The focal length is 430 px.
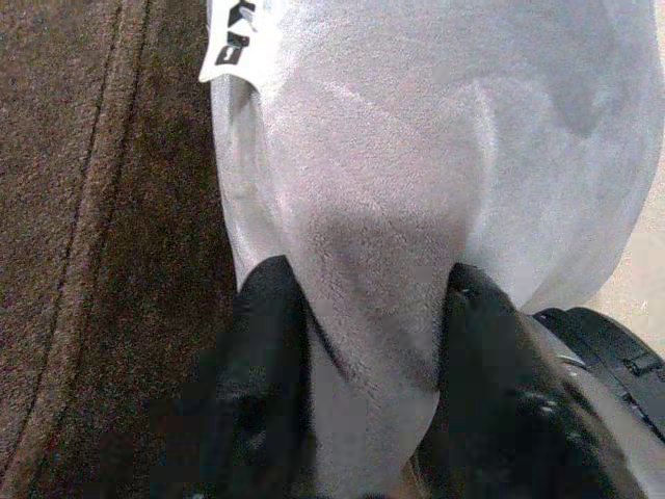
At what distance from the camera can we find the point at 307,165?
77 mm

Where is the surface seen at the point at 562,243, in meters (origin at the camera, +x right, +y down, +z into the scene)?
(0.068, -0.002, 0.128)

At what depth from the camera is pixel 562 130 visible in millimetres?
116

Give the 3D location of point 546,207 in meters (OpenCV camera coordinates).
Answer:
(0.060, -0.012, 0.121)

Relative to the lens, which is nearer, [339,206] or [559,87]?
[339,206]

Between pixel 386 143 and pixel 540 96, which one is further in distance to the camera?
pixel 540 96

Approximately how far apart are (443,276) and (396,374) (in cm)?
2.0

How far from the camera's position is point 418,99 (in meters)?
0.082

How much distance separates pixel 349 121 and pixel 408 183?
16 mm

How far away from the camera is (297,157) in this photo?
7.7 cm

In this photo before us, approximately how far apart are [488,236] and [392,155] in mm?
35

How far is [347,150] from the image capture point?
0.253ft

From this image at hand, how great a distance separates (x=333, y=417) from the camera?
0.075 metres

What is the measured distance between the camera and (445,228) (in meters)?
0.081

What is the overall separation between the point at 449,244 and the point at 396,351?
0.023m

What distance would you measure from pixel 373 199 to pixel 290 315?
25mm

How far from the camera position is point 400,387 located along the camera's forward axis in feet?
0.250

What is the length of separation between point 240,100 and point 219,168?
15 millimetres

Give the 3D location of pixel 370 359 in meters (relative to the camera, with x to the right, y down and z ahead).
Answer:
(0.006, 0.019, 0.075)

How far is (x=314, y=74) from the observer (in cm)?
8.1

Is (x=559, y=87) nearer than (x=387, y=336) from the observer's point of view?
No
